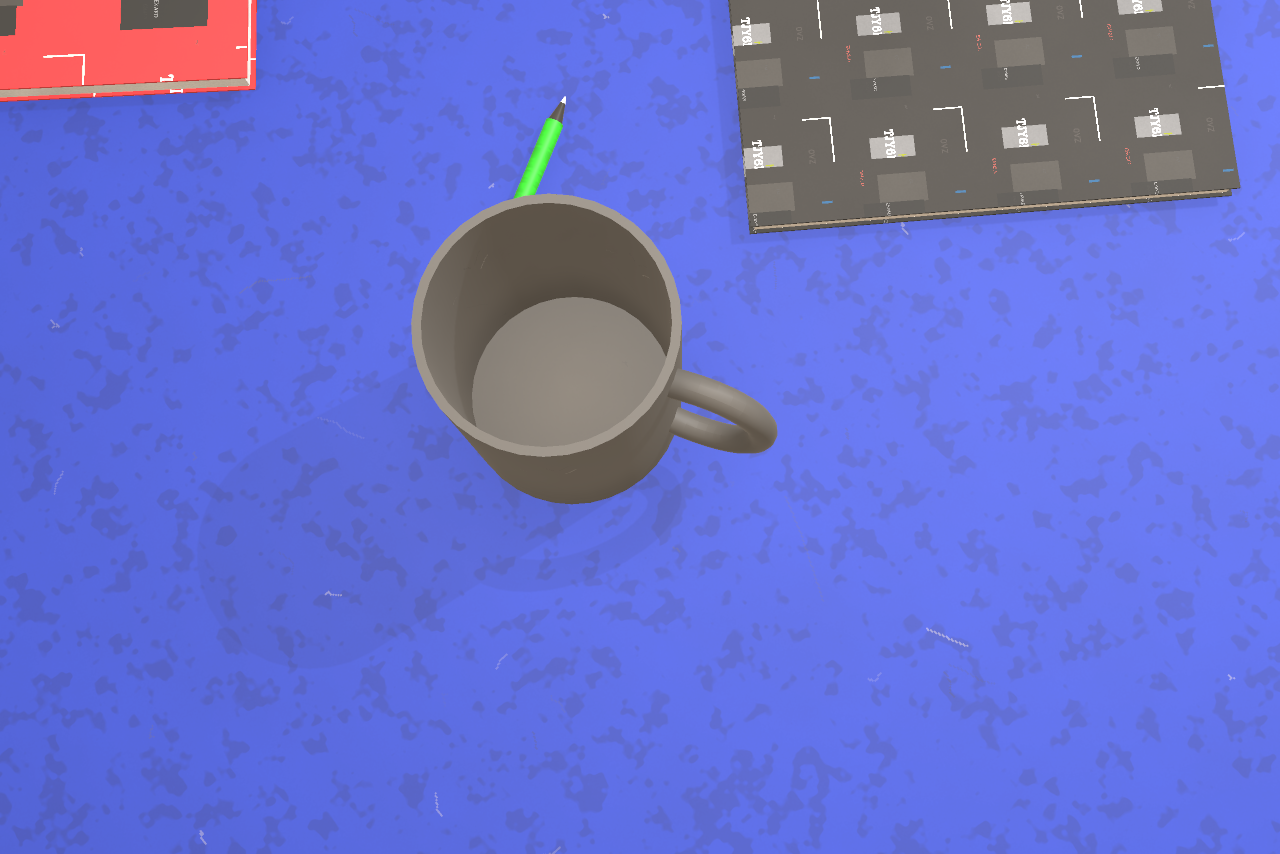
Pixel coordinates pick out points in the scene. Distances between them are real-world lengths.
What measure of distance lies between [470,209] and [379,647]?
0.569ft

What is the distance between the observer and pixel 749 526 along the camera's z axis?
530 millimetres

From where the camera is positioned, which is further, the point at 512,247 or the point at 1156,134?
the point at 1156,134

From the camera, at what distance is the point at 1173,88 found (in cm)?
54.6

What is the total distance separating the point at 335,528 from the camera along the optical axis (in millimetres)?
534

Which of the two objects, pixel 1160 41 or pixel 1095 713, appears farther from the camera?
pixel 1160 41

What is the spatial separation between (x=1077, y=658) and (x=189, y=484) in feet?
1.115

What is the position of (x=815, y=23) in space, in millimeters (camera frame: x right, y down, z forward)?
(69, -159, 556)

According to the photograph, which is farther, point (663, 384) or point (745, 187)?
point (745, 187)

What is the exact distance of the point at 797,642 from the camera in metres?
0.521

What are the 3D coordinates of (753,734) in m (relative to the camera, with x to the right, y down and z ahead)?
(0.042, 0.113, 0.516)

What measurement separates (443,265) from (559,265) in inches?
2.78

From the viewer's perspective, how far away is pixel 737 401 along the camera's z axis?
1.451 ft

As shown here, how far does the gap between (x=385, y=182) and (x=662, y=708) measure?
23.2 centimetres

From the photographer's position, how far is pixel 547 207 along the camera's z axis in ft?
1.451

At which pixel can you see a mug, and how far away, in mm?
[567, 350], 540 mm

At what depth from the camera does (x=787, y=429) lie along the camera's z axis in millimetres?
536

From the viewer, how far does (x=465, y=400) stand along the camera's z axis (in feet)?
1.700
